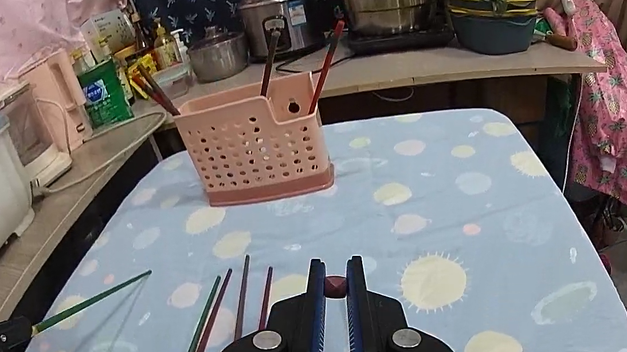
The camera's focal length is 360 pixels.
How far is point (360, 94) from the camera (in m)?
0.746
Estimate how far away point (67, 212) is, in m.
0.446
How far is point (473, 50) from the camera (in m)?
0.799
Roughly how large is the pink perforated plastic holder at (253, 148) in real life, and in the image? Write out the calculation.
Actual size ≈ 15.9 cm
Edges: (241, 87), (267, 200)
Size in the image = √((267 − 241)² + (200 − 87)²) = 116 px
